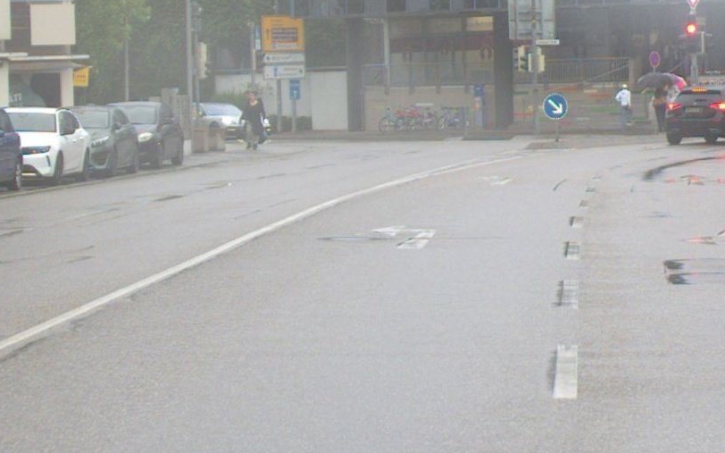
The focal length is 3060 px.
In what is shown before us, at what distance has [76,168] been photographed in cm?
5670

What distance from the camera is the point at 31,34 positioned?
73.4 m

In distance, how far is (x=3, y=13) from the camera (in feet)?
239

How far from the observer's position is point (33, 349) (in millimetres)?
17495

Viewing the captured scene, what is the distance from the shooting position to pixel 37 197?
51.6 m
